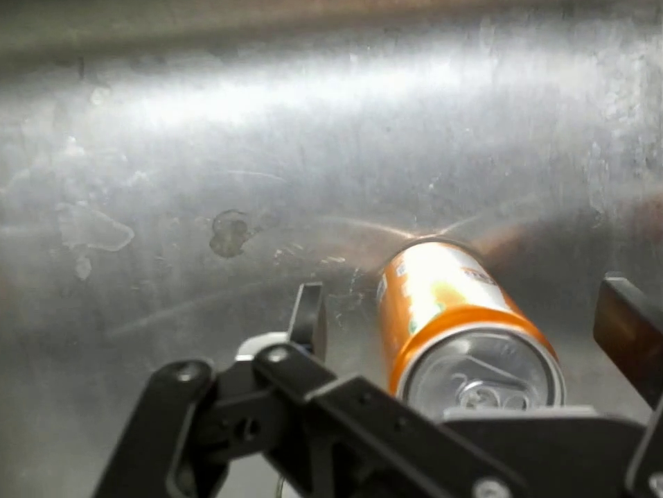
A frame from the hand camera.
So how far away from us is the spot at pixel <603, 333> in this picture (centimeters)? 15.3 centimeters
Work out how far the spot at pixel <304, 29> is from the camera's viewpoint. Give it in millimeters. 223 millimeters
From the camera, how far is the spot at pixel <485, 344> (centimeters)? 15.4 centimeters
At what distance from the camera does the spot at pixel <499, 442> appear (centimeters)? 8.9 centimeters
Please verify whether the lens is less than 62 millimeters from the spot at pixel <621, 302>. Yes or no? no
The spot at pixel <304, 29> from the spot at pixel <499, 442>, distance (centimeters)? 19.1 centimeters
